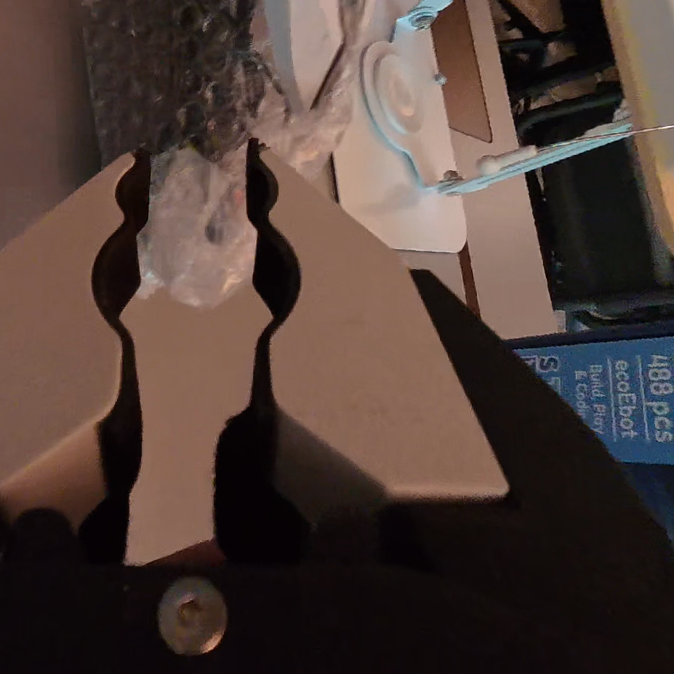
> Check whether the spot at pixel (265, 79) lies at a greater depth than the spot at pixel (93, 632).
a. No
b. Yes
b.
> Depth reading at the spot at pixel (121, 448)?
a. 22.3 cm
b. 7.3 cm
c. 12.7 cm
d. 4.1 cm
b.
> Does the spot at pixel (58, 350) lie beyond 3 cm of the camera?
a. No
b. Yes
b.
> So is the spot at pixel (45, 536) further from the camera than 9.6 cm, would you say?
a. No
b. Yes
a.
